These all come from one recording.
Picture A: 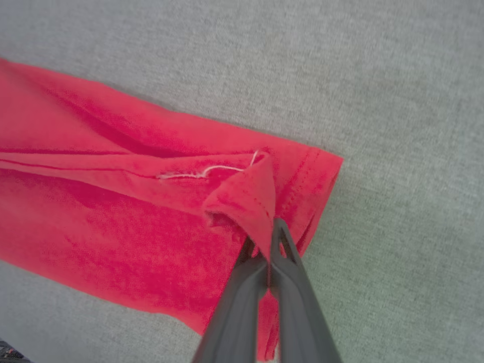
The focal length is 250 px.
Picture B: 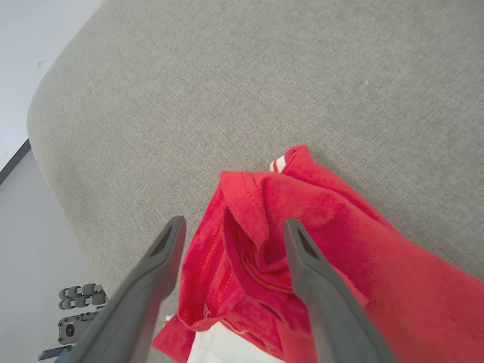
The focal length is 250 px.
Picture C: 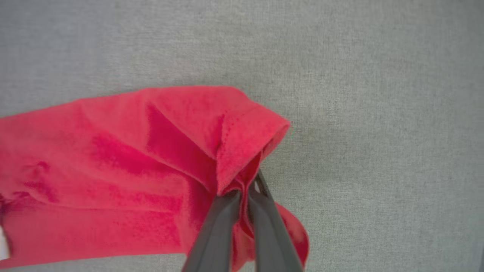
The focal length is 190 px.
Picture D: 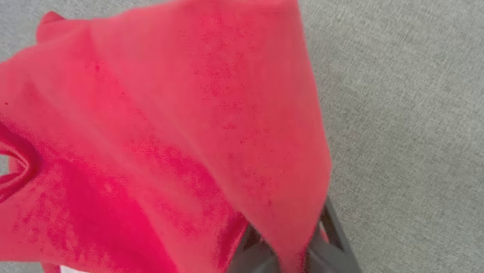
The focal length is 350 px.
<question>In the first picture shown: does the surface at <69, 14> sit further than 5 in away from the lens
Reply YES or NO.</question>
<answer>YES</answer>
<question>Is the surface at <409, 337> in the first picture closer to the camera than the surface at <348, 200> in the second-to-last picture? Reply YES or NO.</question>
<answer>YES</answer>
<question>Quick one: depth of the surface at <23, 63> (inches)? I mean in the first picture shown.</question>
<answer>7.1 in</answer>
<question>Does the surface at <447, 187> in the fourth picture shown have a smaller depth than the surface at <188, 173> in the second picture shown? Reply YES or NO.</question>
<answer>YES</answer>
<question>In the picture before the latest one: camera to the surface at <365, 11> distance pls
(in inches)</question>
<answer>6.5 in</answer>
